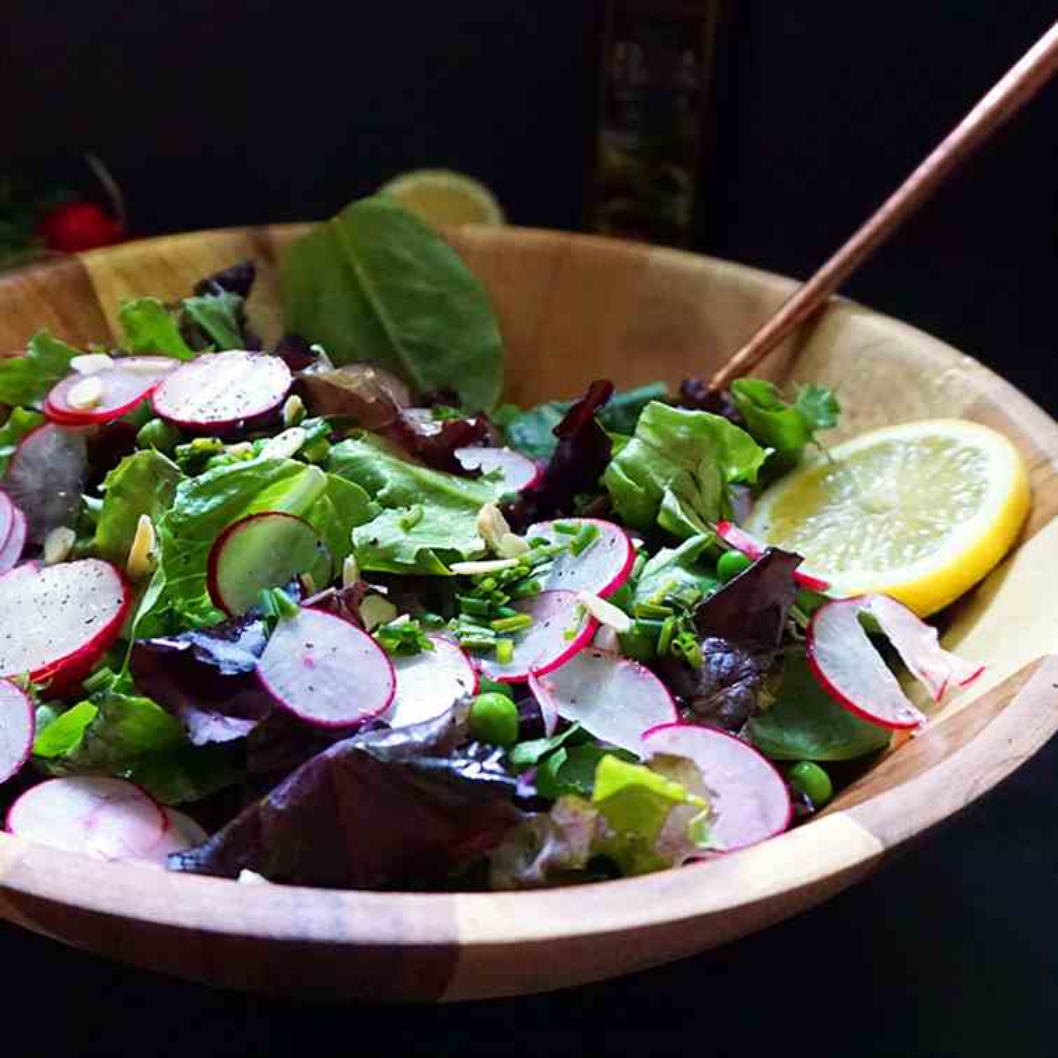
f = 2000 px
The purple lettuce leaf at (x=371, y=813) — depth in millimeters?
Depth: 350 millimeters.
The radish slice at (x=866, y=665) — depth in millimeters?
Depth: 408 millimeters.
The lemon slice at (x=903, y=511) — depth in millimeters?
Depth: 450 millimeters.
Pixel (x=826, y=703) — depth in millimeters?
Depth: 408 millimeters.
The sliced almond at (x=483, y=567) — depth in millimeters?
Depth: 403 millimeters.
